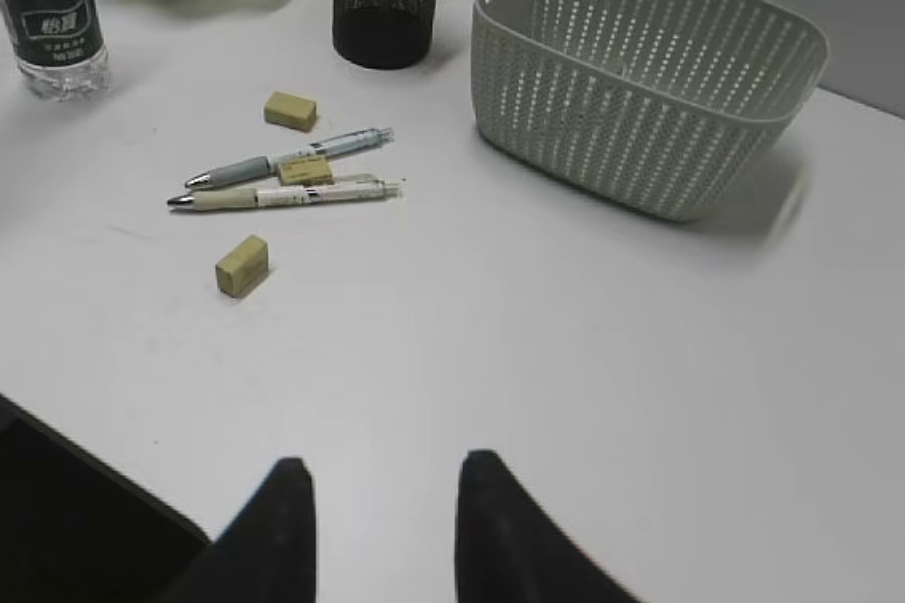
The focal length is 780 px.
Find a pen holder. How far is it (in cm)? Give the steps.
Position in the image: (379, 32)
Endpoints: (332, 35), (431, 35)
Span in the image = 431 - 332 = 99 px
Actual span: about 7.5 cm
Depth = focal length * actual span / span in the image = 780 * 7.5 / 99 = 59.1 cm
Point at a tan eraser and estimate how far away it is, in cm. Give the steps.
Position in the image: (243, 267)
Endpoints: (220, 288), (267, 249)
Span in the image = sqrt((267 - 220)^2 + (288 - 249)^2) = 61 px
Actual span: about 3.4 cm
Depth = focal length * actual span / span in the image = 780 * 3.4 / 61 = 43.5 cm
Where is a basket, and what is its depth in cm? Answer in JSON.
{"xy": [644, 102], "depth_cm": 44.7}
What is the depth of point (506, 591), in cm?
8.7
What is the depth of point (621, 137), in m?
0.471
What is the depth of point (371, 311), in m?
0.445
